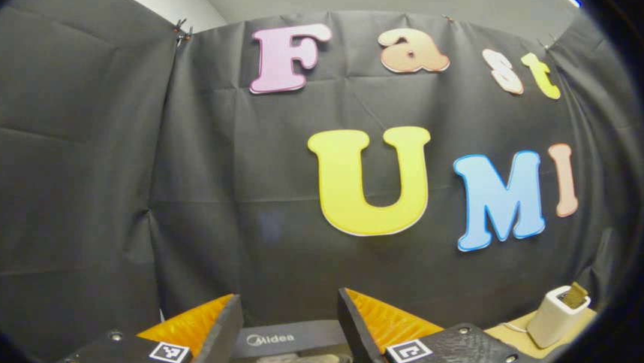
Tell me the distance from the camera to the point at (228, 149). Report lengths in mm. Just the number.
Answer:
732
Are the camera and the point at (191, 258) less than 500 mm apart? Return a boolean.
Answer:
False
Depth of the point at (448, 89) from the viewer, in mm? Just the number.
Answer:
714
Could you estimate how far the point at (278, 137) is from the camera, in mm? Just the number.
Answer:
729
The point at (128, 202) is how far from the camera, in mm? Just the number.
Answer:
584
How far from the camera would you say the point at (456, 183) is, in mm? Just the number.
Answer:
652
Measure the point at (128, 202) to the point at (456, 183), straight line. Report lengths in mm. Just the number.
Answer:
1032
